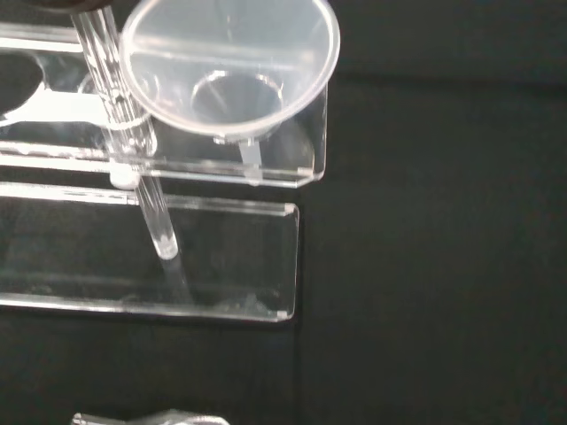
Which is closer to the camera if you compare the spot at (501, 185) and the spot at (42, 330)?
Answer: The spot at (42, 330) is in front.
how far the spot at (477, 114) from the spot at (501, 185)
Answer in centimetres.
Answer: It comes to 7.8 cm.
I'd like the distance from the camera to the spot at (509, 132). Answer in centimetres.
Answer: It's about 50.1 cm away.
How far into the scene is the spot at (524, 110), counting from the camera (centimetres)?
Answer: 51.5 cm.
